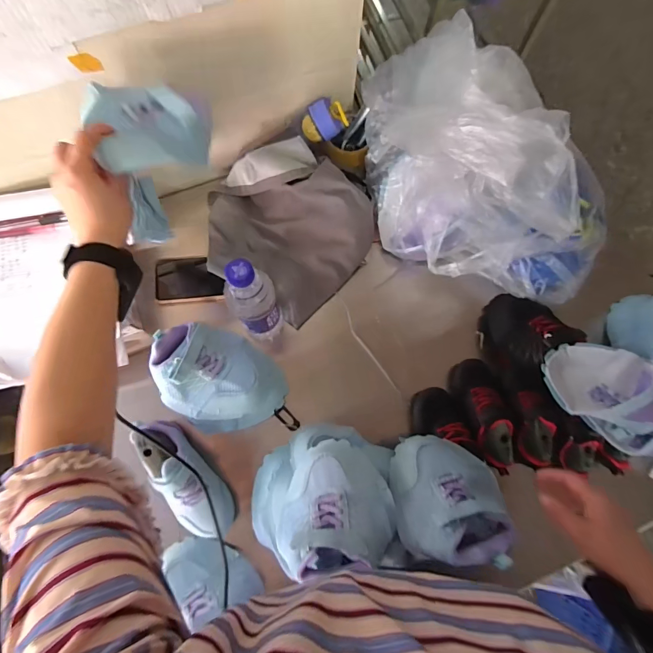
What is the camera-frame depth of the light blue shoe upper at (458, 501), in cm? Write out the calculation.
Edges: (449, 440), (449, 565)
True size across the view ≈ 14.9 cm
Size in pixels = 565 - 440 = 125 px
Focal length ≈ 390 px
Distance = focal length × true size / size in pixels = 390 × 14.9 / 125 = 46.5 cm
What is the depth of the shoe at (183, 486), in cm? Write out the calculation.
Edges: (138, 422), (227, 533)
True size across the view ≈ 19.9 cm
Size in pixels = √((227 - 138)² + (533 - 422)²) = 142 px
Distance = focal length × true size / size in pixels = 390 × 19.9 / 142 = 54.7 cm
